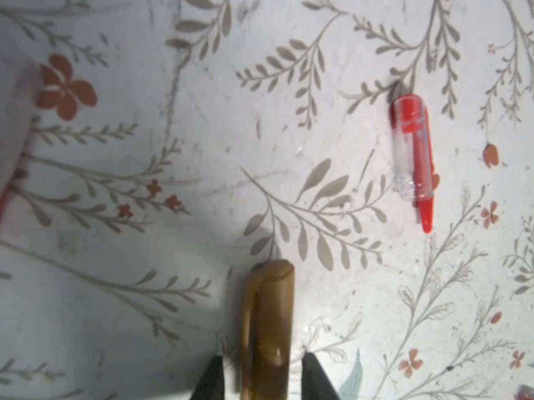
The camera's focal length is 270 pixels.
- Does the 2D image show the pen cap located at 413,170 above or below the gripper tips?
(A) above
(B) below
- (A)
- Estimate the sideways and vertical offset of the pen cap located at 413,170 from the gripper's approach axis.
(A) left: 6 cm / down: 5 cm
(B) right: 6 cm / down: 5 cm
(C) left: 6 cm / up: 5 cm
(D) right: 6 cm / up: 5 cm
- (D)
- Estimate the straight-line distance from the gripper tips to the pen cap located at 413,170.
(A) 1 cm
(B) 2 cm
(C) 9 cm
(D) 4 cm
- (C)
